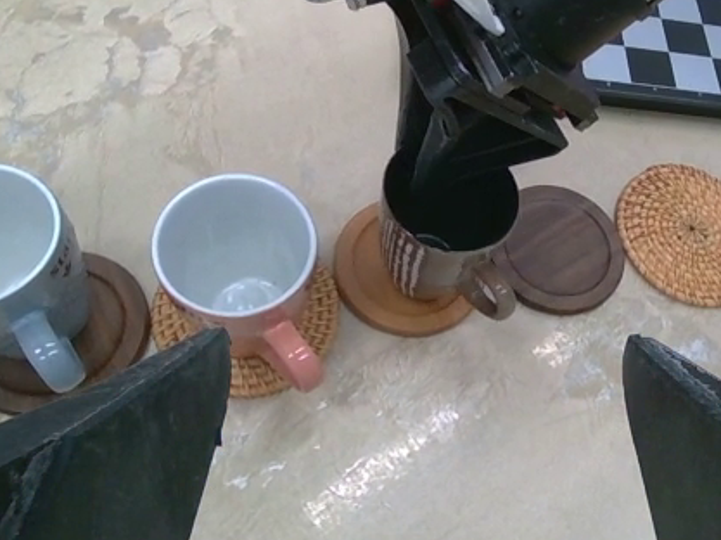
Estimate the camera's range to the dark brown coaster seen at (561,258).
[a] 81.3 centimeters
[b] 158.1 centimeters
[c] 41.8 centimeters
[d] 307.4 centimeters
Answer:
c
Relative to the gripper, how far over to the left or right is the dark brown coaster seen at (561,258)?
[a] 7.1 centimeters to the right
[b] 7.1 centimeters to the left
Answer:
a
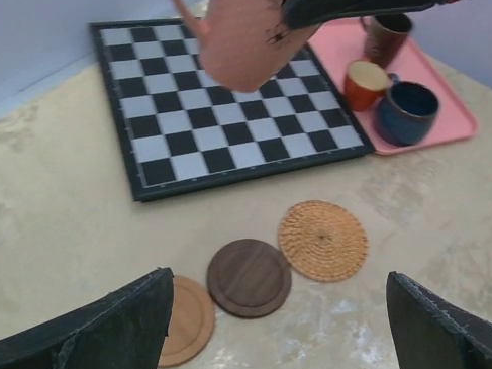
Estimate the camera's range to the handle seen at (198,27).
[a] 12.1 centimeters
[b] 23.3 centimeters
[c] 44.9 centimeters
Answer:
b
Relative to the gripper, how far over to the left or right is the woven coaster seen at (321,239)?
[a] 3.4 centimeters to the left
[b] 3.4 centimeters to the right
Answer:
b
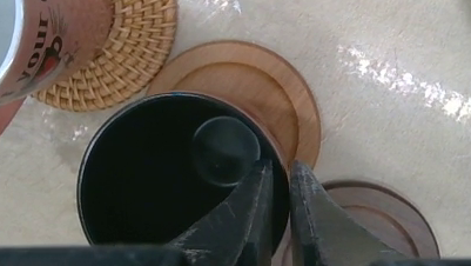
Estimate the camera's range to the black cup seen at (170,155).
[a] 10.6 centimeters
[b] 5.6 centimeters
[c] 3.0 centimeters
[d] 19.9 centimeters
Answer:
d
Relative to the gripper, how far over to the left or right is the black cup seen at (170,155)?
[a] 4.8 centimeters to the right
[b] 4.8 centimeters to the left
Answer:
b
